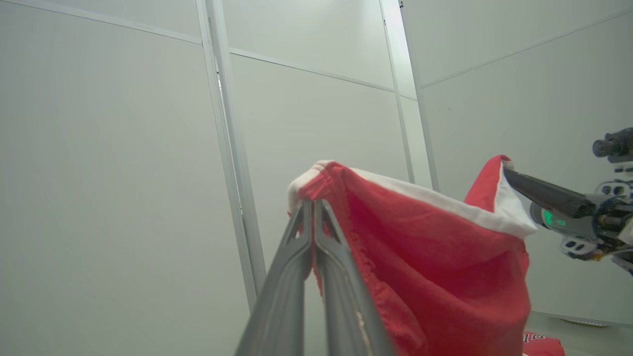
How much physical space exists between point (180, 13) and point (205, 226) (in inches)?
21.18

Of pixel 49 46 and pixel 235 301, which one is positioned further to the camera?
pixel 235 301

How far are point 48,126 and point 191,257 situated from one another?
371 mm

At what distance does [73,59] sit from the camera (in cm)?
45.8

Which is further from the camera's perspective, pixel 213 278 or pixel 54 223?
pixel 213 278

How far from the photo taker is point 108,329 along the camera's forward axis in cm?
42.9

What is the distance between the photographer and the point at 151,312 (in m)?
0.482

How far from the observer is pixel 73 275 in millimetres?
411

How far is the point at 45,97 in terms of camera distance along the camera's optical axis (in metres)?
0.421

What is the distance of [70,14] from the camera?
0.461m

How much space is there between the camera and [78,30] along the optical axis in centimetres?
46.8

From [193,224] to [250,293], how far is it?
0.795ft

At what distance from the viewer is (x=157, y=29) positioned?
568mm

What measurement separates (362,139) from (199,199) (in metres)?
0.657

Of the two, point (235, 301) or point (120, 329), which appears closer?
point (120, 329)

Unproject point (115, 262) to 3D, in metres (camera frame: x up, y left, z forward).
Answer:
(-0.175, 0.387, 0.455)

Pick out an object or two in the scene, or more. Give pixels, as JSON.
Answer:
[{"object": "garment", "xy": [435, 267]}]

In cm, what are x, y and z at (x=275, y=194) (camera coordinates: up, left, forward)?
(-6.6, 12.0, 71.6)
